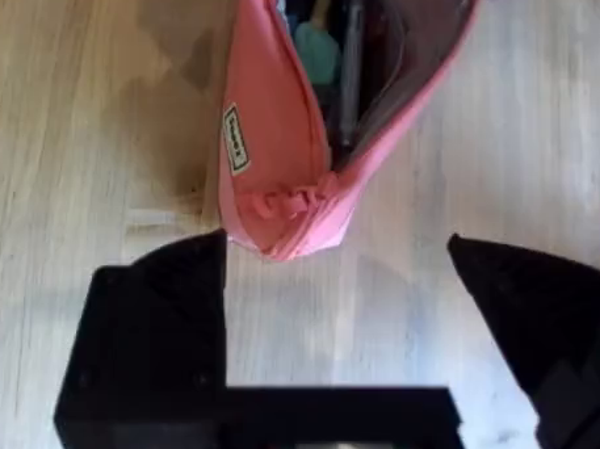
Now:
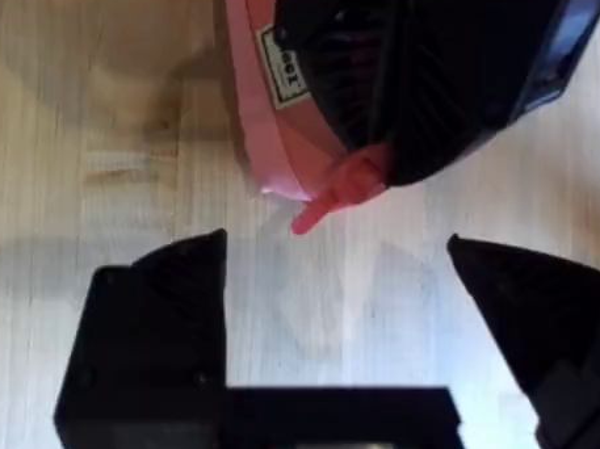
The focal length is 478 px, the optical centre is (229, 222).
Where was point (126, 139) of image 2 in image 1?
[161, 200]
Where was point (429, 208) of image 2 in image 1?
[416, 266]
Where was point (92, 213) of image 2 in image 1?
[130, 257]
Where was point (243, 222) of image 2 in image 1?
[252, 271]
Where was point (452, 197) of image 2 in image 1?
[437, 258]
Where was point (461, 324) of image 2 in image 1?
[442, 371]
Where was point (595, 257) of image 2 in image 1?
hidden
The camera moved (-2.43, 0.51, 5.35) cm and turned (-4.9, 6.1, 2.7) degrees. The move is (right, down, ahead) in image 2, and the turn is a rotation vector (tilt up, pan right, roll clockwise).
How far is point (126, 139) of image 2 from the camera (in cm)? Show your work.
Match in image 1: (161, 200)
Lens distortion: small
Corrected for the turn = (161, 200) rotated by (4.9, -6.1, -2.7) degrees = (105, 162)
Shift in y = 162 - 139 = 23 px
Pixels from centre = 162 - 222 = -60 px
Depth = (focal length × move down - pixels from centre × move ahead) / shift = (478 × 0.51 - (-60) × 5.35) / 23 = (243.78 - (-321)) / 23 = 564.78 / 23 = 24.6 cm
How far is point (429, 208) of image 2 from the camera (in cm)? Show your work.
Match in image 1: (416, 266)
Lens distortion: small
Corrected for the turn = (416, 266) rotated by (4.9, -6.1, -2.7) degrees = (360, 217)
Shift in x = 360 - 429 = -69 px
Pixels from centre = 360 - 229 = 131 px
Depth = (focal length × move right - pixels from centre × move ahead) / shift = (478 × (-2.43) - 131 × 5.35) / (-69) = (-1161.54 - 700.85) / (-69) = -1862.39 / (-69) = 27.0 cm
